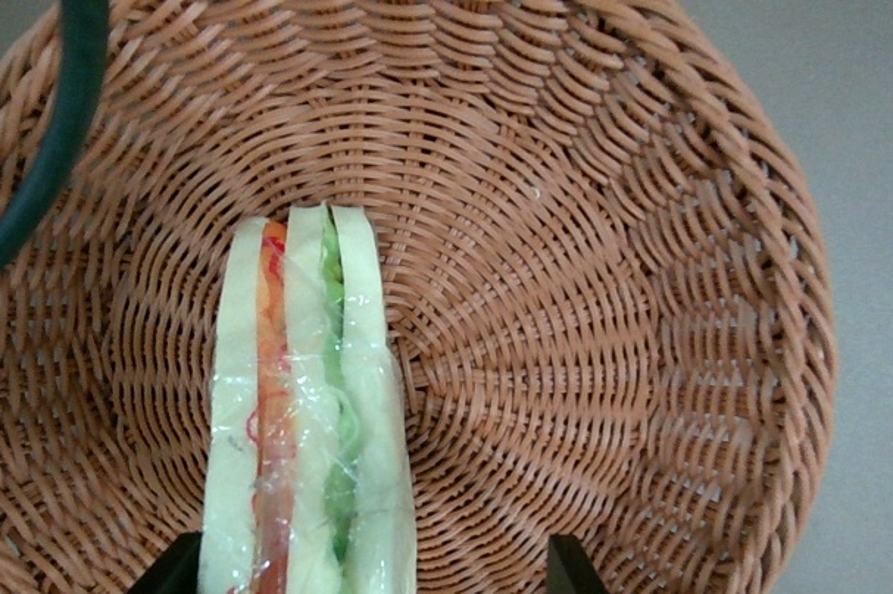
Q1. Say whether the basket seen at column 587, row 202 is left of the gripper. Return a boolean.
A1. false

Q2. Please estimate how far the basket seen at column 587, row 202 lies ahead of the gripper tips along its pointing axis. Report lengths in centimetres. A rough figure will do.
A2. 6cm

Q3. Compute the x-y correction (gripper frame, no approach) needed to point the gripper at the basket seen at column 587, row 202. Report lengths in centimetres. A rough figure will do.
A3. right: 7cm, then up: 10cm

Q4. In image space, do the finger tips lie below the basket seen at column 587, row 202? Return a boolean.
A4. true

